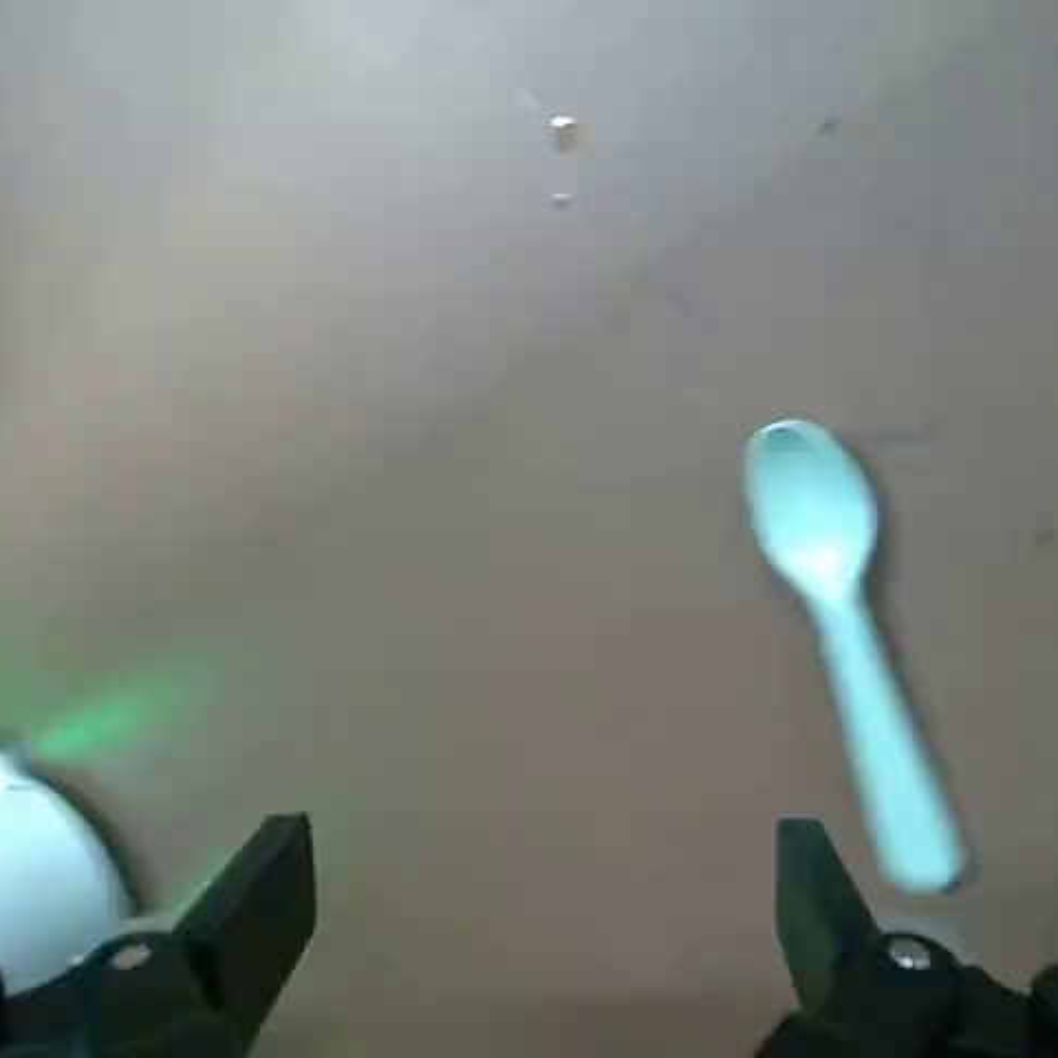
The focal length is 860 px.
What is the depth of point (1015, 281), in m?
0.219
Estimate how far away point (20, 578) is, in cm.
50.6
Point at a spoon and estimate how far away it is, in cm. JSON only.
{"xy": [847, 638], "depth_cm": 26.3}
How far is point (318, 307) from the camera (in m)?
0.333
